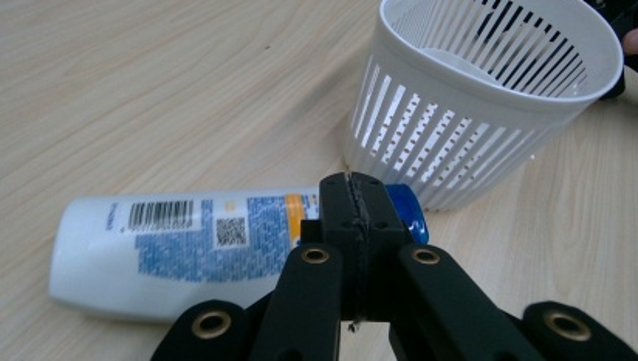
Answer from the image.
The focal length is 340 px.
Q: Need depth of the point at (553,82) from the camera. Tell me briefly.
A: 21.7 cm, roughly.
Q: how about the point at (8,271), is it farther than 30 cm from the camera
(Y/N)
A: N.
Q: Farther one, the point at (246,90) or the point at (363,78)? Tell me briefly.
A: The point at (246,90), by depth.
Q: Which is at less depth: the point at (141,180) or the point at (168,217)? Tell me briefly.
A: The point at (168,217), I think.
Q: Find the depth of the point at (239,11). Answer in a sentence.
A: Its depth is about 31.9 cm.
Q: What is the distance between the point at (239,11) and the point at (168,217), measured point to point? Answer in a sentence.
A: They're about 24.8 cm apart.
